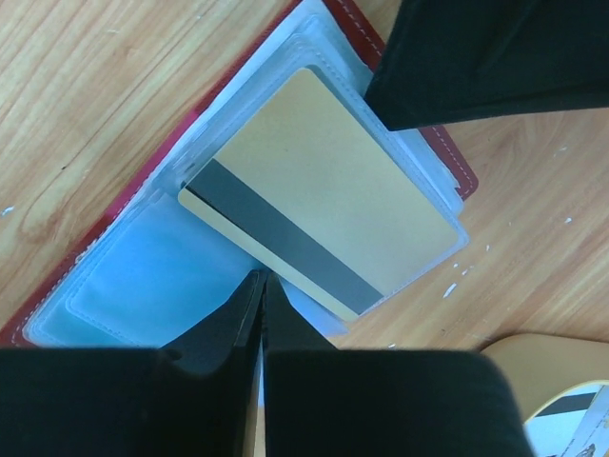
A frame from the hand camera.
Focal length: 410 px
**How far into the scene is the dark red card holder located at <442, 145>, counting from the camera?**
The camera is 0.17 meters from the dark red card holder located at <442, 145>.

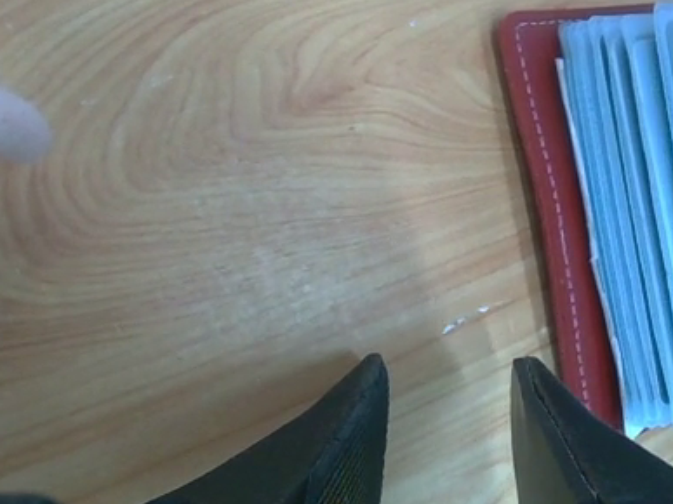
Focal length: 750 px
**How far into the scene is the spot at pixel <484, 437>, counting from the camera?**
The camera is 0.16 meters from the spot at pixel <484, 437>.

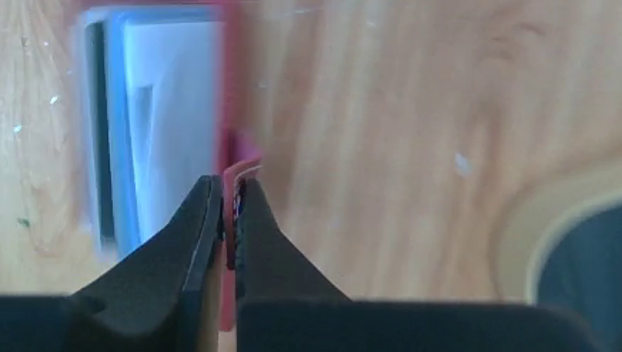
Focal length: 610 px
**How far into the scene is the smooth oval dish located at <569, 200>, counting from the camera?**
The camera is 0.29 meters from the smooth oval dish located at <569, 200>.

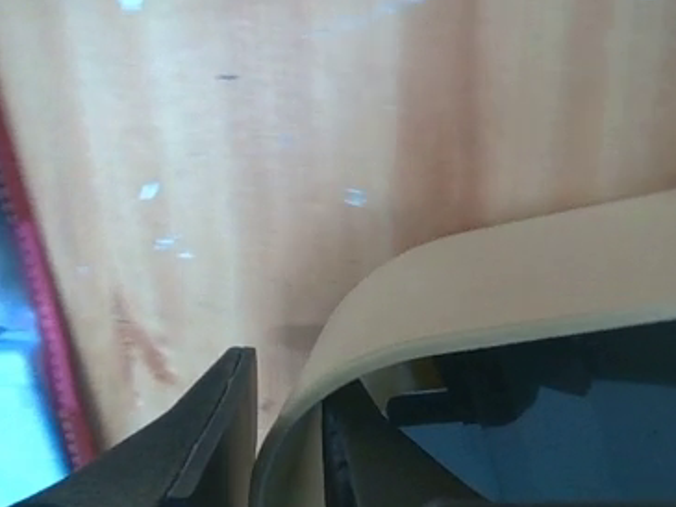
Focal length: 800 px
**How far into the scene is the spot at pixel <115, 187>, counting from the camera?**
The camera is 0.15 meters from the spot at pixel <115, 187>.

